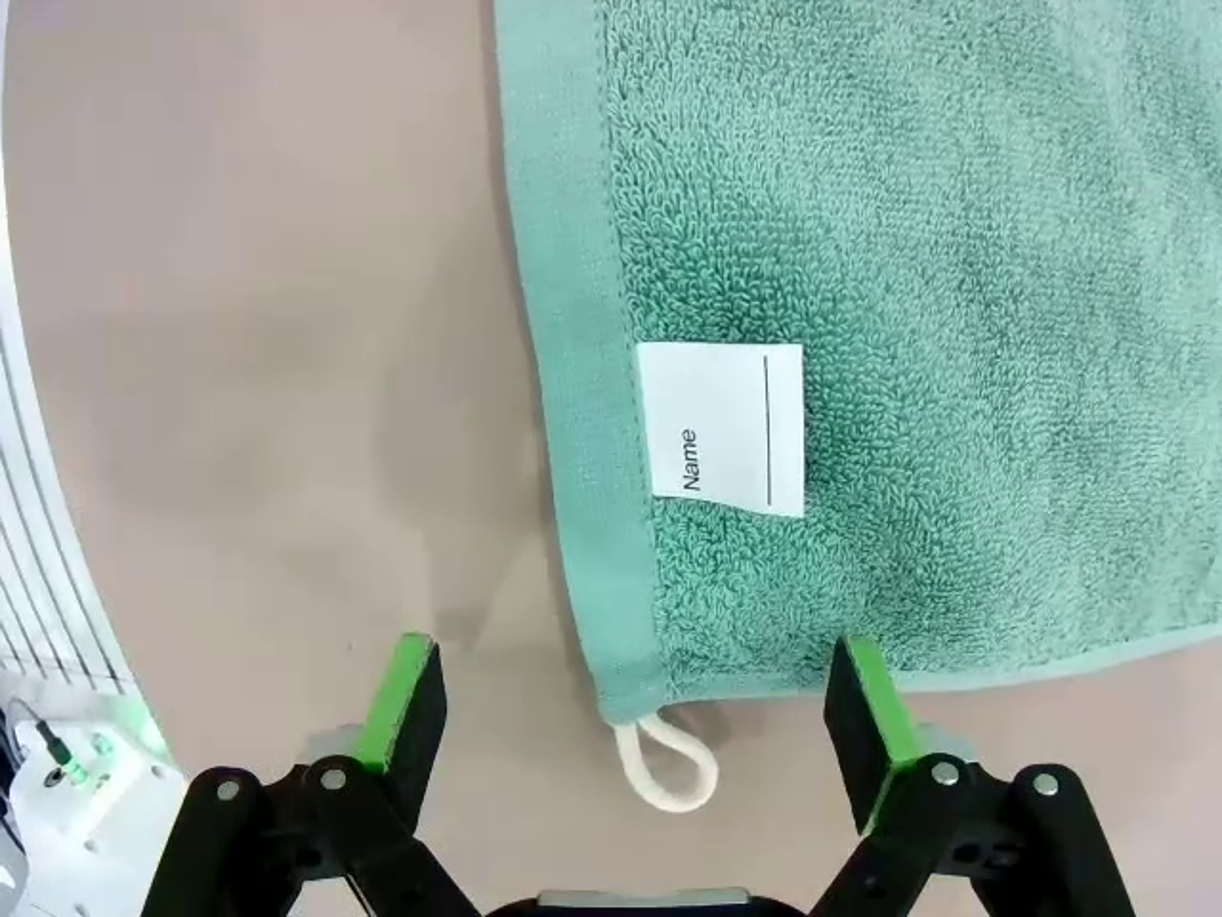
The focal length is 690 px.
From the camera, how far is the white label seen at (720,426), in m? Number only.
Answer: 0.130
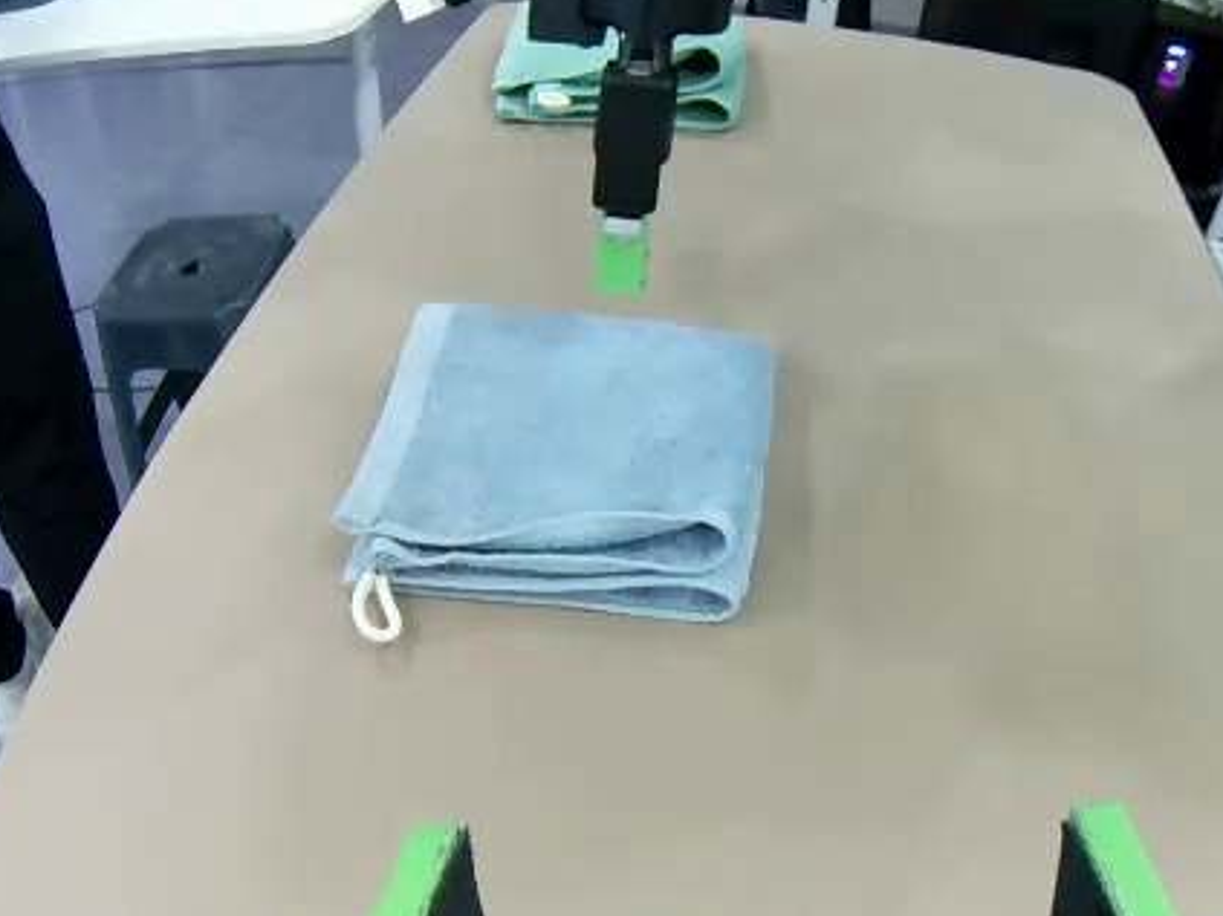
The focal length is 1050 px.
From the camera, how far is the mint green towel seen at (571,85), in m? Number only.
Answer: 0.701
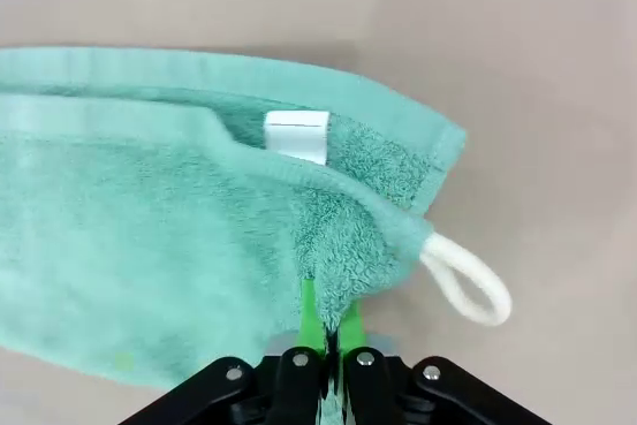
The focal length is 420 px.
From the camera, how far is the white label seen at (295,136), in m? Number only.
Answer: 0.159
